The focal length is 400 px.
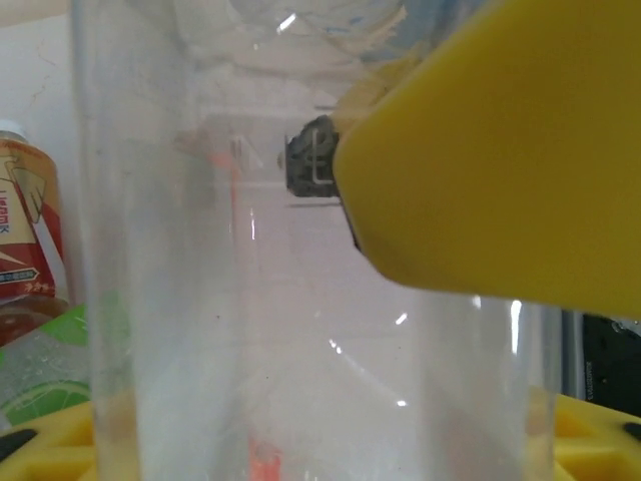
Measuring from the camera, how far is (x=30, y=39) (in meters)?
0.447

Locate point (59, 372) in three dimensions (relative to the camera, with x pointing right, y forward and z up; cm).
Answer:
(-13.4, 19.9, -6.8)

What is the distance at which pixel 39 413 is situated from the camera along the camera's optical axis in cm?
18.7

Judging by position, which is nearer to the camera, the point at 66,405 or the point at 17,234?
the point at 66,405

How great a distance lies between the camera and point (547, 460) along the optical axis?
55mm

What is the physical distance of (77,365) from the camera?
8.02 inches

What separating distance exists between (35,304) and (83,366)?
0.048 metres

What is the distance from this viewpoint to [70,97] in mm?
408

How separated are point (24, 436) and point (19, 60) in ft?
1.654

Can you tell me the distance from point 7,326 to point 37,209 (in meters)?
0.075

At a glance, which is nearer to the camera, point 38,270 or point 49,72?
point 38,270

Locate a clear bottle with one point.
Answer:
(299,331)

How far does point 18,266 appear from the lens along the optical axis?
0.219 meters

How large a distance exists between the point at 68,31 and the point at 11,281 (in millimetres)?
397

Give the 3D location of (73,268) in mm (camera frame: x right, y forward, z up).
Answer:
(-187, 294, -21)

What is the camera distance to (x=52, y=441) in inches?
2.40

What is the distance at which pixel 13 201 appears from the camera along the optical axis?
9.57 inches

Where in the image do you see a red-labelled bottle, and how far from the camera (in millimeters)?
[25,229], 234 millimeters
